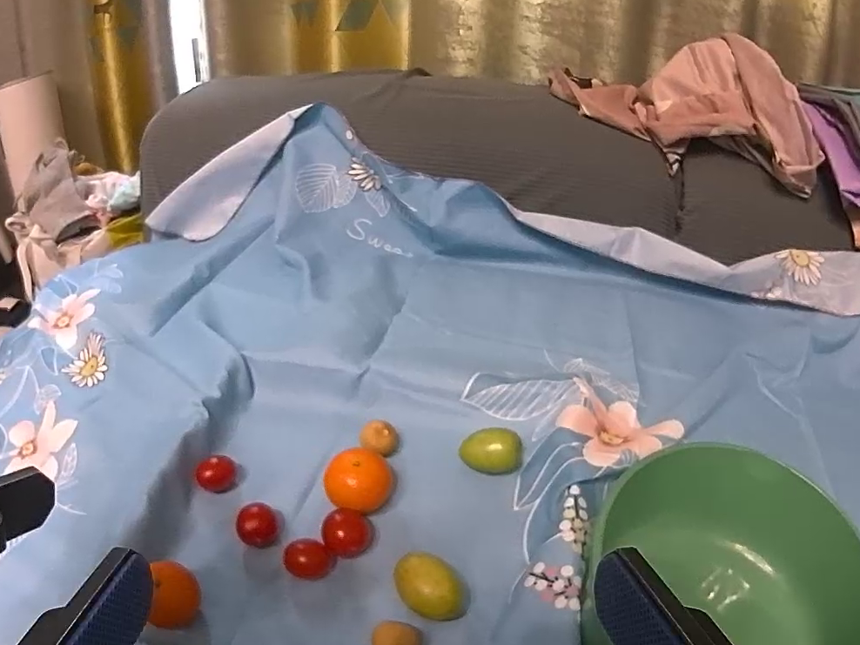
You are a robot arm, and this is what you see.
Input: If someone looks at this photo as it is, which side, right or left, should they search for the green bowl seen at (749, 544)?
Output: Right.
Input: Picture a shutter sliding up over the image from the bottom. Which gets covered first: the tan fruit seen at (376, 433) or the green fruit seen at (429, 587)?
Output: The green fruit.
